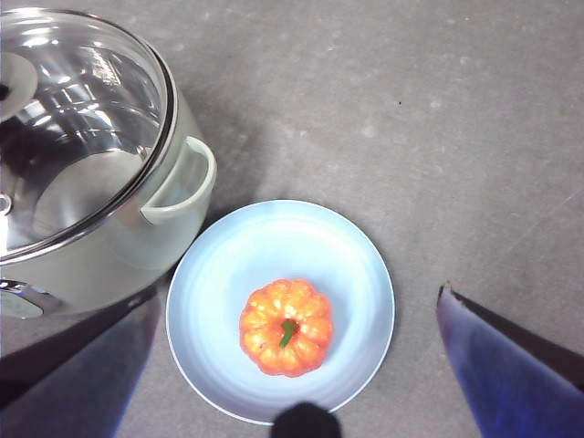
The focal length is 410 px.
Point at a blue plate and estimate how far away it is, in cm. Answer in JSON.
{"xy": [228, 264], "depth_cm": 39.9}
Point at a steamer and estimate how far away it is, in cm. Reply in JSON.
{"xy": [138, 245], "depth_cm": 31.8}
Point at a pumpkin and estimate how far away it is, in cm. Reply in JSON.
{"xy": [286, 327], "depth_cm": 31.9}
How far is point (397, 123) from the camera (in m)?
0.473
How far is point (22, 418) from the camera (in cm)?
6.2
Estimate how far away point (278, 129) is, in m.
0.475
